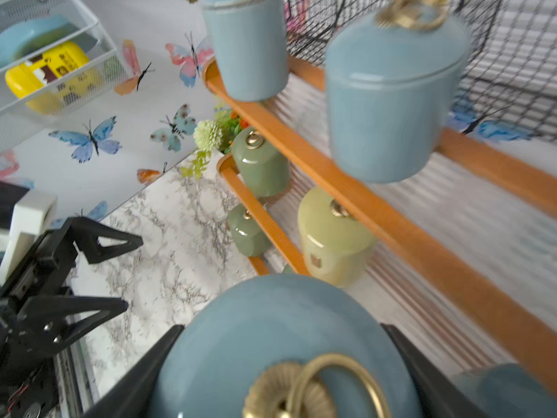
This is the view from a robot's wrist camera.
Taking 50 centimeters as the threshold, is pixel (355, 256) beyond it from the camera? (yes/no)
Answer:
no
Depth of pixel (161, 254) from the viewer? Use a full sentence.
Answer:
The distance from the camera to pixel (161, 254) is 53.2 centimeters.
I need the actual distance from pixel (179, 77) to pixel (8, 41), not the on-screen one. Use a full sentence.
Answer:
Measured in 3D, the distance from pixel (179, 77) to pixel (8, 41) is 35.6 centimeters.
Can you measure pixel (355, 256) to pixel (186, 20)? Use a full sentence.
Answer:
From pixel (355, 256) to pixel (186, 20) it is 69.6 centimeters.
